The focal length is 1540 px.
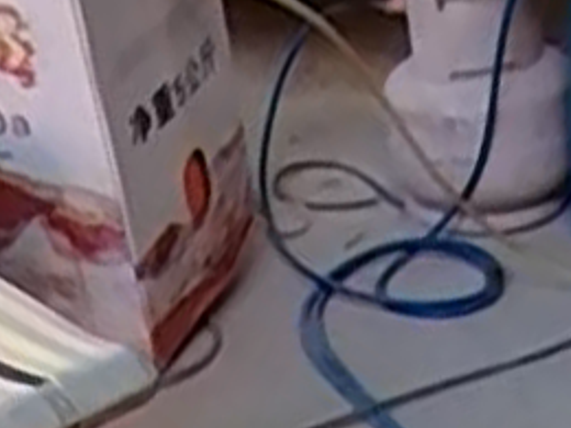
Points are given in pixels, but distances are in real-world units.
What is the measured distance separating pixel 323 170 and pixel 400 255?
0.854 feet

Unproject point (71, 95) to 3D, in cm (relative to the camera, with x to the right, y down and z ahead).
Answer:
(-16.6, -9.2, 121.2)

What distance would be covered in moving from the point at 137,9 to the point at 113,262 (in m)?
0.21

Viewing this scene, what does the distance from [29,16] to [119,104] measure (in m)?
0.11

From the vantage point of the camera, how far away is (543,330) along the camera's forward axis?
1.40 m

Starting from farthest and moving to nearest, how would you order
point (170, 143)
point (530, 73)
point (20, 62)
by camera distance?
point (530, 73)
point (170, 143)
point (20, 62)

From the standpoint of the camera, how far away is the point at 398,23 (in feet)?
4.97

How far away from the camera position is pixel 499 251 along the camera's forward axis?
4.683ft

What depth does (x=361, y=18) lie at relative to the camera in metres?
1.58

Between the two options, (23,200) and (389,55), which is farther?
(389,55)

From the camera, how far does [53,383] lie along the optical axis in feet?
2.70

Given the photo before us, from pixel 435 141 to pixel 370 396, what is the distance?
1.013 feet

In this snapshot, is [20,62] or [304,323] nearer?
[20,62]

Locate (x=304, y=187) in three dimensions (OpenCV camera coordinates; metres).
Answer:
(0.021, -0.029, 1.721)

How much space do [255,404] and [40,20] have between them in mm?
379

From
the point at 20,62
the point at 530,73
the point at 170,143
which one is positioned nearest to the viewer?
the point at 20,62

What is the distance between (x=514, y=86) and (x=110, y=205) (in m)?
0.48

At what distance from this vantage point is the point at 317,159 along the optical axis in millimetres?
1739

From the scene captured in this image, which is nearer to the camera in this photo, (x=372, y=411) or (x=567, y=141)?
(x=372, y=411)

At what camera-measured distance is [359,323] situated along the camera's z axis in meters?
1.44

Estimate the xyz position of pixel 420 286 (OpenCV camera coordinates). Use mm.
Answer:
(125, 67, 1421)

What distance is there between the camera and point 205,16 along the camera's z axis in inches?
52.75

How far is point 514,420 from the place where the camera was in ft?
4.42
